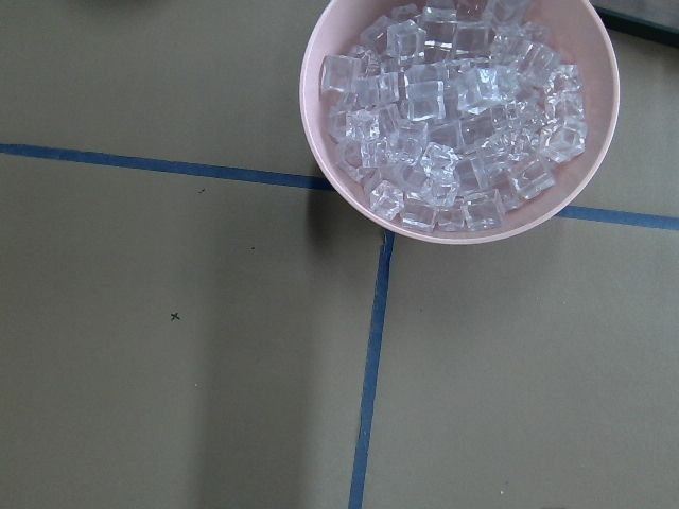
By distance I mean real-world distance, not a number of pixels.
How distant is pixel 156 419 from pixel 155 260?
0.13 meters

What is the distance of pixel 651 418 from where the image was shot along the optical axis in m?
0.39

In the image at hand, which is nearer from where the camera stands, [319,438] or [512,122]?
[512,122]

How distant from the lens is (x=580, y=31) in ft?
1.09

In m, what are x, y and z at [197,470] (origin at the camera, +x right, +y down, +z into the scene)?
(-0.117, 0.178, 0.400)

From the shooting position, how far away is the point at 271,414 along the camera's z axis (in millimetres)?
401

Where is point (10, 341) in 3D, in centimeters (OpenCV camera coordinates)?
(-28.0, 7.5, 41.4)

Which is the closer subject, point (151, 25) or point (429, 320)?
point (429, 320)

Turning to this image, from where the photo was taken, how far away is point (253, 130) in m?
0.42

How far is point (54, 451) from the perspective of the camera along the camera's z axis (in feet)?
1.33

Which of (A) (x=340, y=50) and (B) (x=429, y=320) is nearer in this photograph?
(A) (x=340, y=50)

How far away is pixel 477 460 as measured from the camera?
392 millimetres

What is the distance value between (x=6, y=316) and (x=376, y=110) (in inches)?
13.86

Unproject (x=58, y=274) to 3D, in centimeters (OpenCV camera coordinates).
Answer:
(-24.0, 1.8, 41.6)

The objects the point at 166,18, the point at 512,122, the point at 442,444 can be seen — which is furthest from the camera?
the point at 166,18

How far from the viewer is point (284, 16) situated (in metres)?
0.42

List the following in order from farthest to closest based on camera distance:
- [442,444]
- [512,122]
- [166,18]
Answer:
[166,18] → [442,444] → [512,122]

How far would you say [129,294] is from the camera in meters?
0.41

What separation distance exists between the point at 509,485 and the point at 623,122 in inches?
12.21

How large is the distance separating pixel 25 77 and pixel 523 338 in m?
0.48

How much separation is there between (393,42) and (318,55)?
60mm

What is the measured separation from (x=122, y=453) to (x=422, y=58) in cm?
39.1

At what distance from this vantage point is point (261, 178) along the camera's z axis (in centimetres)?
41.5
